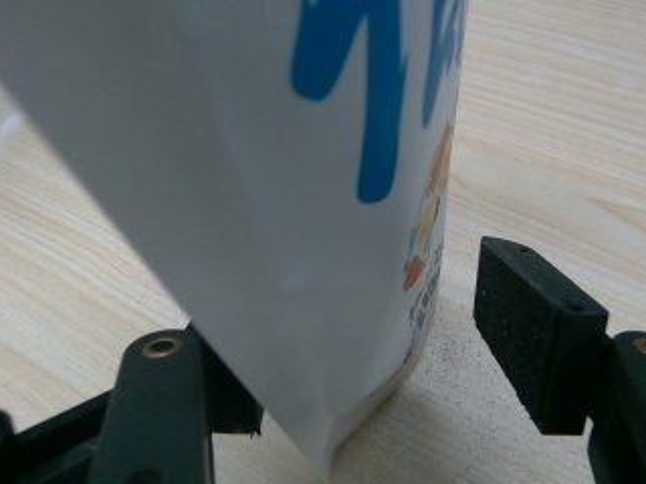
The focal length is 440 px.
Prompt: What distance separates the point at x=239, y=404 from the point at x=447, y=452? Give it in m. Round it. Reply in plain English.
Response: Straight-line distance, the point at x=239, y=404 to the point at x=447, y=452: 0.07 metres.

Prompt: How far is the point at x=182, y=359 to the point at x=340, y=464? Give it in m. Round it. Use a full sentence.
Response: Measured point to point, the point at x=182, y=359 and the point at x=340, y=464 are 0.07 metres apart.

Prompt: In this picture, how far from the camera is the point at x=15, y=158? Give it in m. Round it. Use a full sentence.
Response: The point at x=15, y=158 appears at a camera distance of 0.19 metres.

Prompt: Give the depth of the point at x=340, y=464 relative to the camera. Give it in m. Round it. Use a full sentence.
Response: Seen from the camera, the point at x=340, y=464 lies at a depth of 0.12 metres.

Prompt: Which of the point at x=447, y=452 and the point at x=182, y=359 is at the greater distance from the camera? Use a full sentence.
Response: When the point at x=447, y=452 and the point at x=182, y=359 are compared by camera distance, the farther is the point at x=447, y=452.

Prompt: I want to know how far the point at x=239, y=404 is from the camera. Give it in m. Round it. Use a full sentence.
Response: The estimated depth of the point at x=239, y=404 from the camera is 0.07 metres.

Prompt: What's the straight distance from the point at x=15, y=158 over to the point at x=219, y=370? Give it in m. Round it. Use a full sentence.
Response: The direct distance between the point at x=15, y=158 and the point at x=219, y=370 works out to 0.18 metres.

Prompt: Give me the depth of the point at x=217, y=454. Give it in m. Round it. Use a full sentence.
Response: From where the picture was taken, the point at x=217, y=454 is about 0.12 metres away.

